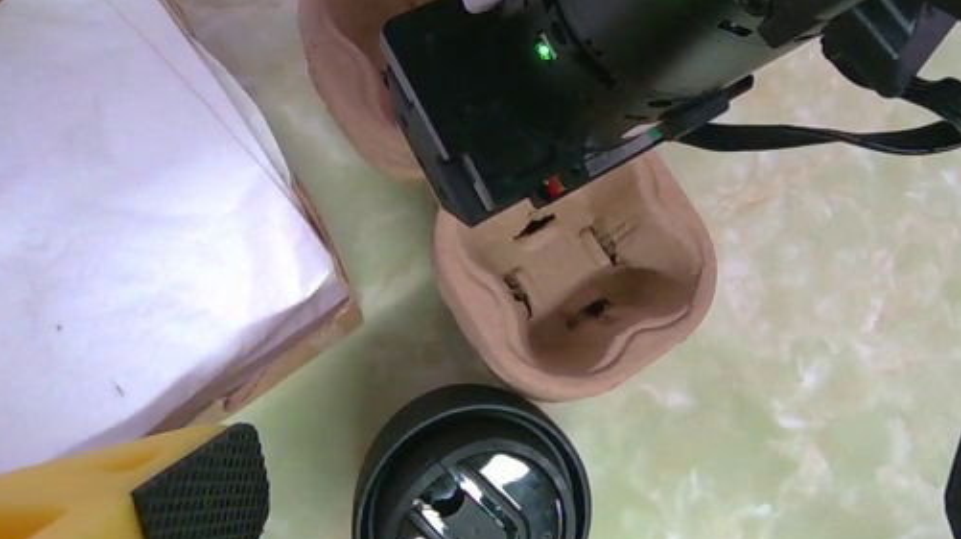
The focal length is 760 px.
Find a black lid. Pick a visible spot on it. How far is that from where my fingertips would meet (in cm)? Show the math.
Where the fingertips would meet: pixel (603, 417), depth ≈ 9.5 cm
Black lid: pixel (472, 490), depth ≈ 26.8 cm
Ahead = object depth - fingertip depth = 26.8 - 9.5 = 17.3 cm
Right of the fingertips ≈ -4.5 cm
Down from the fingertips ≈ 8.0 cm
Total distance = sqrt(ahead^2 + right^2 + down^2) = sqrt(17.3^2 + (-4.5)^2 + 8.0^2) = 19.6 cm
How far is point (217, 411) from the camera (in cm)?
28.6
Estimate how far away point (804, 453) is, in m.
0.382
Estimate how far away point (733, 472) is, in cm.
37.0
